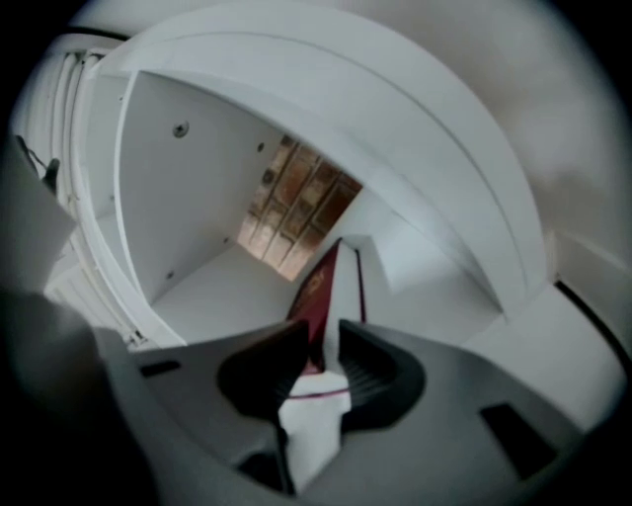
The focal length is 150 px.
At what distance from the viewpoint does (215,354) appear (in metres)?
0.046

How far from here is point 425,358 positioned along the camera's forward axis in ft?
0.153

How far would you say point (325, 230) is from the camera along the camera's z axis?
0.371 m

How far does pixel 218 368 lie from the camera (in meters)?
0.038

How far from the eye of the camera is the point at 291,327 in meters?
0.090

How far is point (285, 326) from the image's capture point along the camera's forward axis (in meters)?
0.089

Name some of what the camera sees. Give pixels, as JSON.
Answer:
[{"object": "book", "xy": [318, 282]}]

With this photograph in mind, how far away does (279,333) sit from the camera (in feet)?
0.256

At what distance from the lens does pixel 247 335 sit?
6.9cm
